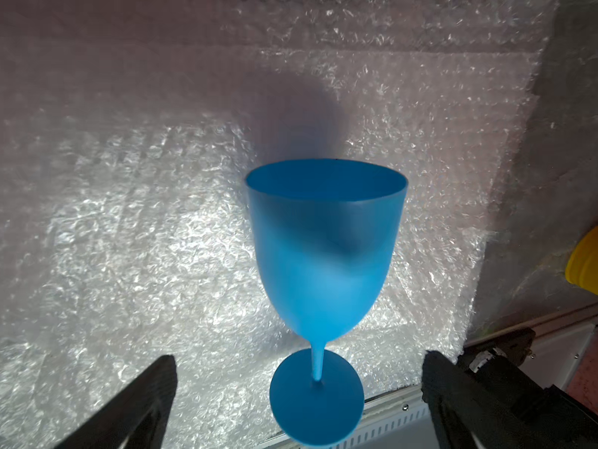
- Need the closer of pixel <483, 331> and pixel <557, 354> to the camera.
- Pixel <483, 331>.
- What's the camera depth reading for pixel <156, 343>?
- Approximately 18.0 centimeters.
- Am I right that pixel <328, 431> is closer to the camera than pixel <118, 153>, or not? Return a boolean.
- False
